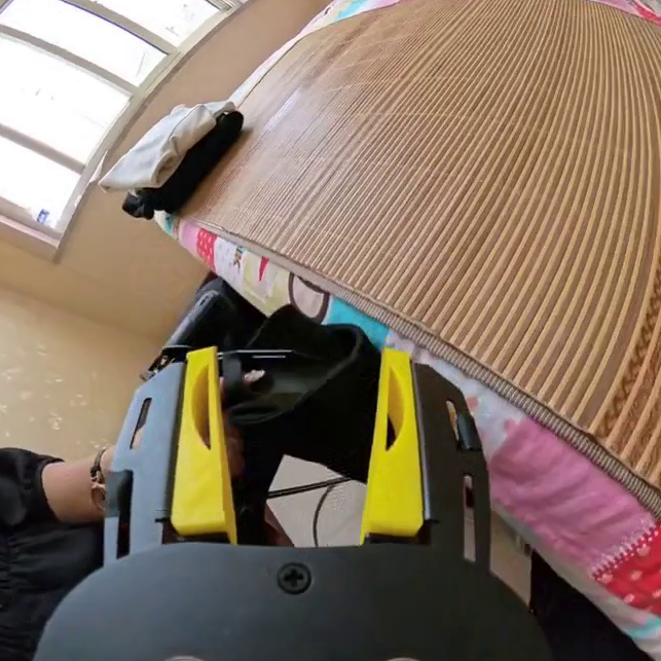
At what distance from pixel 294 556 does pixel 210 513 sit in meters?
0.024

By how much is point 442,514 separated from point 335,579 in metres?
0.033

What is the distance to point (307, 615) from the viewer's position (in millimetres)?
34

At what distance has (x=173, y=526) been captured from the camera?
51 millimetres

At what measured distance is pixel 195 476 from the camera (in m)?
0.061

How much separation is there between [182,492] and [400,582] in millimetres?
54

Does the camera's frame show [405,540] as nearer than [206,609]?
No

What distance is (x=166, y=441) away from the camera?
0.068 m

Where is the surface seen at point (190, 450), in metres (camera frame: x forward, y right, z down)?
(0.067, -0.038, 0.032)

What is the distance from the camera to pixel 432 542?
5.3 centimetres

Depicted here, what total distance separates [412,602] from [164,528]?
0.183 ft

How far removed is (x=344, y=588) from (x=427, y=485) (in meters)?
0.035

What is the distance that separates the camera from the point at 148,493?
0.055 m

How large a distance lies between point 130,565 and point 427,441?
0.264 ft

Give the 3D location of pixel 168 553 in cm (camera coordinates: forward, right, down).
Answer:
(3.9, -3.1, 4.3)

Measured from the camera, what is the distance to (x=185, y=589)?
34mm

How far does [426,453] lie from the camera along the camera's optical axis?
74 millimetres

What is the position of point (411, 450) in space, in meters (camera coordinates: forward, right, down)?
(0.074, 0.023, 0.033)

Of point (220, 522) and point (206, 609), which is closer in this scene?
point (206, 609)

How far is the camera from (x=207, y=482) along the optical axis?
2.39 inches
